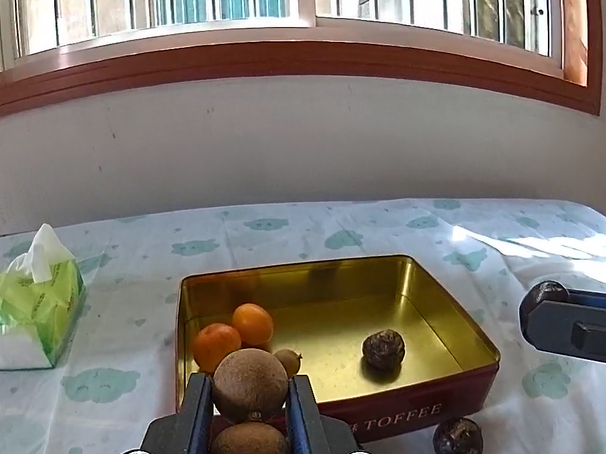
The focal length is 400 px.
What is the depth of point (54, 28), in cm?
76.0
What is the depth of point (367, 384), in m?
0.305
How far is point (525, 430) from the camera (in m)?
0.237
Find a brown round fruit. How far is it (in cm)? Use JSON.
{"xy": [249, 384], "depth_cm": 11.0}
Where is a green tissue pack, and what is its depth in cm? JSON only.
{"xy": [26, 316], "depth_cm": 32.0}
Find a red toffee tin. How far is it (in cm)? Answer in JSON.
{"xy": [452, 310], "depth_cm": 31.3}
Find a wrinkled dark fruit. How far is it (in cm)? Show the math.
Position in the image: (383, 349)
Edges: (363, 360), (405, 343)
Apparent span = sqrt((405 - 363)^2 + (360 - 343)^2) = 45 px
True span ≈ 3.8 cm
Distance = focal length * true span / apparent span = 400 * 3.8 / 45 = 33.8 cm
